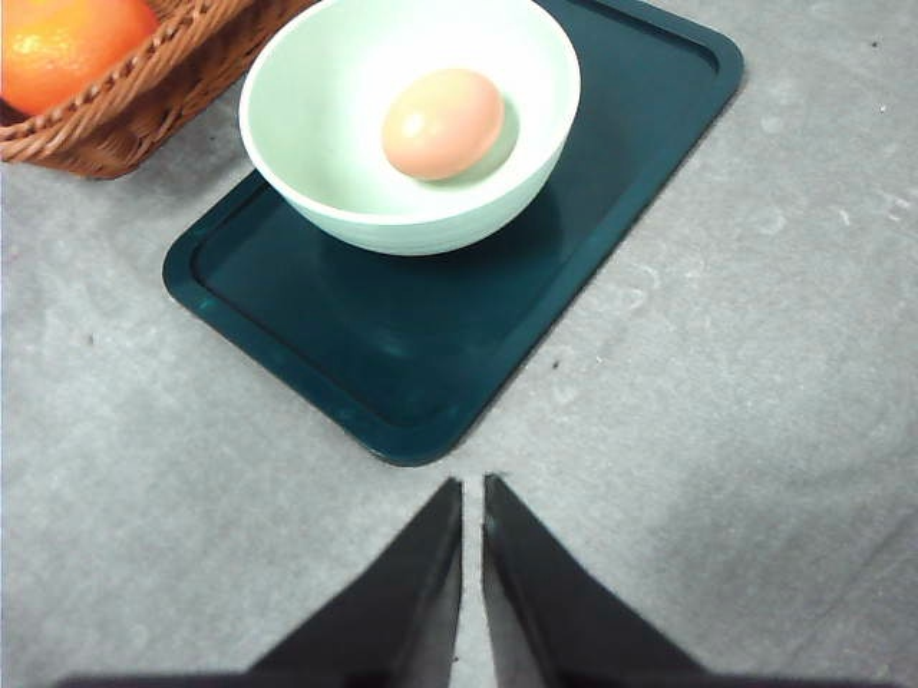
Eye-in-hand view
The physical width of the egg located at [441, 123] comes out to 56 mm.
